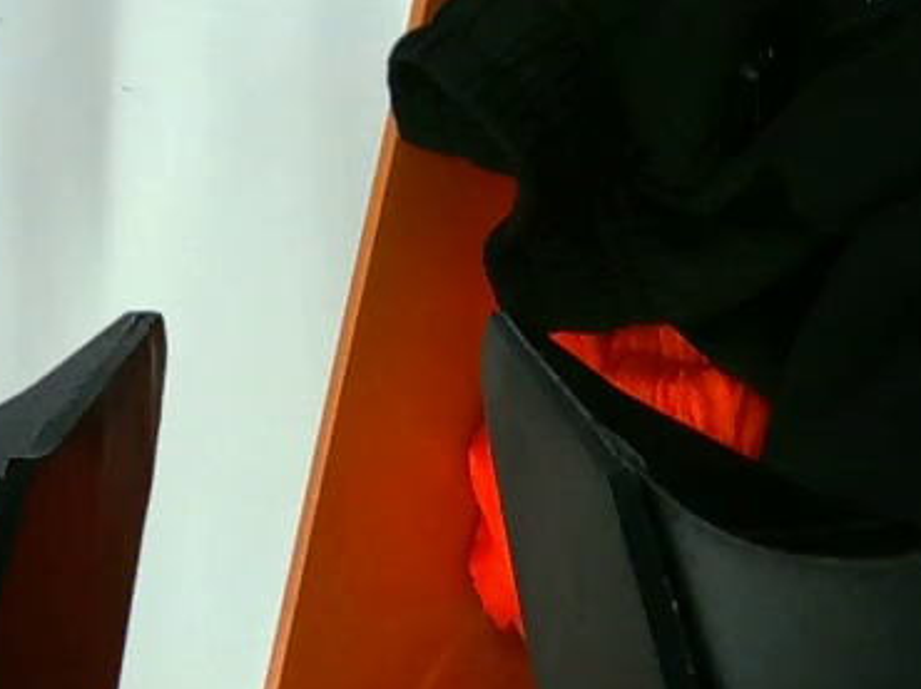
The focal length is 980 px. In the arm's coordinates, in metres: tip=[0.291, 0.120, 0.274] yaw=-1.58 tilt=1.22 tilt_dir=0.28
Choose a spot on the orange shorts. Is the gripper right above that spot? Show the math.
Orange shorts: at (658, 371)
Going straight down, the gripper lands at: (783, 399)
Gap right in the image ~ 0.002 m
Gap up in the image ~ 0.003 m
Image right, in the arm's axes = (cos(yaw), sin(yaw)) = (cos(-1.58), sin(-1.58)) = (-0.009, -1.000)
Image up, in the arm's axes = (-sin(yaw), cos(yaw)) = (1.000, -0.009)
Move = gap right * image right + gap up * image up = 0.002 * (-0.009, -1.000) + 0.003 * (1.000, -0.009) = (0.003, -0.002) m
Goal = tip + move = (0.291, 0.120) + (0.003, -0.002) = (0.294, 0.118) m
Distance to move = sqrt(0.003**2 + (-0.002)**2) = 0.004 m
Lined up (within 0.02 m)? 0.004 < 0.02, so yes
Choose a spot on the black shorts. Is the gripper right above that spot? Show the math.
Black shorts: at (770, 48)
Going straight down, the gripper lands at: (783, 399)
Gap right in the image ~ 0.043 m
Gap up in the image ~ 0.073 m
Image right, in the arm's axes = (cos(yaw), sin(yaw)) = (cos(-1.58), sin(-1.58)) = (-0.009, -1.000)
Image up, in the arm's axes = (-sin(yaw), cos(yaw)) = (1.000, -0.009)
Move = gap right * image right + gap up * image up = 0.043 * (-0.009, -1.000) + 0.073 * (1.000, -0.009) = (0.073, -0.044) m
Goal = tip + move = (0.291, 0.120) + (0.073, -0.044) = (0.364, 0.076) m
Distance to move = sqrt(0.073**2 + (-0.044)**2) = 0.085 m
Lined up (within 0.02 m)? 0.085 >= 0.02, so no
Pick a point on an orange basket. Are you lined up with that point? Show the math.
Orange basket: at (384, 421)
Going straight down, the gripper lands at: (783, 399)
Gap right in the image ~ -0.067 m
Gap up in the image ~ -0.009 m
Image right, in the arm's axes = (cos(yaw), sin(yaw)) = (cos(-1.58), sin(-1.58)) = (-0.009, -1.000)
Image up, in the arm's axes = (-sin(yaw), cos(yaw)) = (1.000, -0.009)
Move = gap right * image right + gap up * image up = -0.067 * (-0.009, -1.000) + (-0.009) * (1.000, -0.009) = (-0.008, 0.067) m
Goal = tip + move = (0.291, 0.120) + (-0.008, 0.067) = (0.283, 0.187) m
Distance to move = sqrt((-0.008)**2 + 0.067**2) = 0.067 m
Lined up (within 0.02 m)? 0.067 >= 0.02, so no
